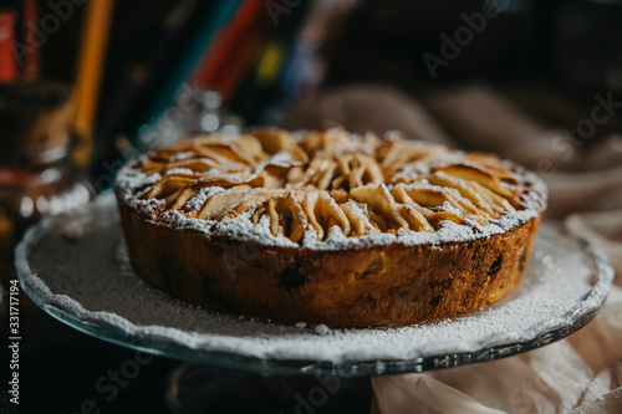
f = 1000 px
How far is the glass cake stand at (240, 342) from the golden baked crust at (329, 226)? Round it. About 9cm
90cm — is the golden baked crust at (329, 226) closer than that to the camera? Yes
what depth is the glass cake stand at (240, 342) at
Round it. About 49cm
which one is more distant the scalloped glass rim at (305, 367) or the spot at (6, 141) The spot at (6, 141)
